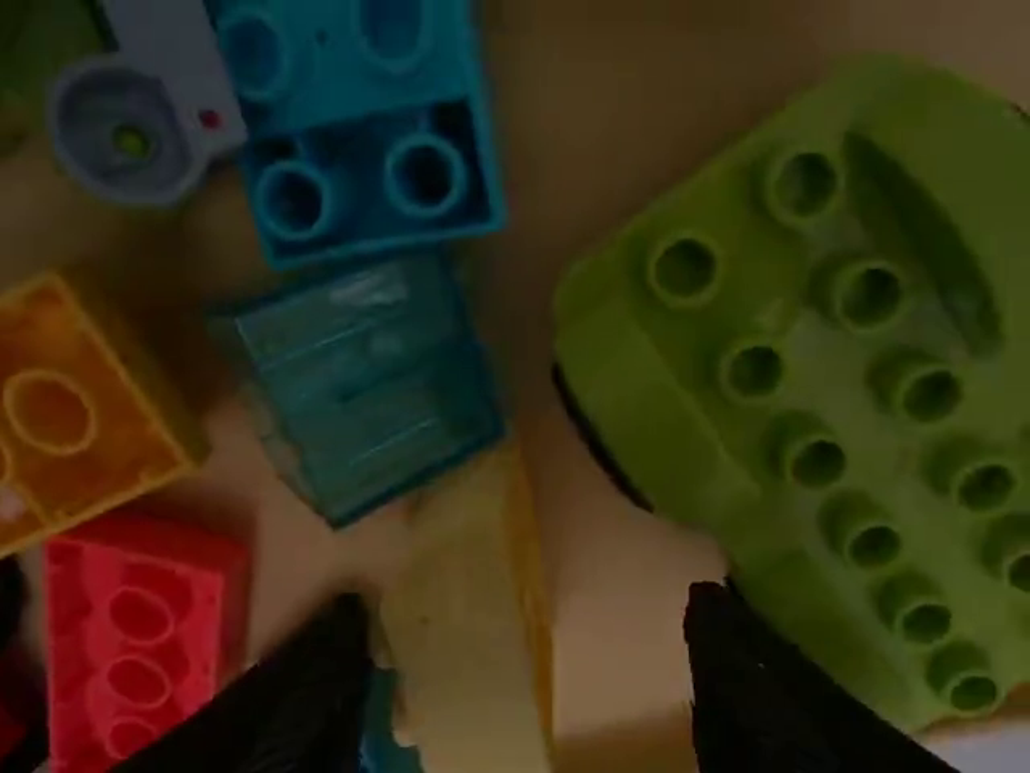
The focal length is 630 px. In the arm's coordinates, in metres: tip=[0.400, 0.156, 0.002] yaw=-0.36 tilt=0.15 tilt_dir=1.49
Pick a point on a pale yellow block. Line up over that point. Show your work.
Pale yellow block: pixel (464, 636)
Spot straight below the gripper: (532, 620)
Gap right in the image ≈ -0.008 m
Gap up in the image ≈ 0.004 m
Image right, in the arm's axes = (cos(yaw), sin(yaw)) = (cos(-0.36), sin(-0.36)) = (0.936, -0.352)
Image up, in the arm's axes = (-sin(yaw), cos(yaw)) = (0.352, 0.936)
Move = gap right × image right + gap up × image up = -0.008 × (0.936, -0.352) + 0.004 × (0.352, 0.936) = (-0.006, 0.007) m
New position = tip + move = (0.400, 0.156) + (-0.006, 0.007) = (0.394, 0.163) m
Distance to move = √((-0.006)² + 0.007²) = 0.009 m
Already lined up (within 0.02 m)? 0.009 < 0.02, so yes
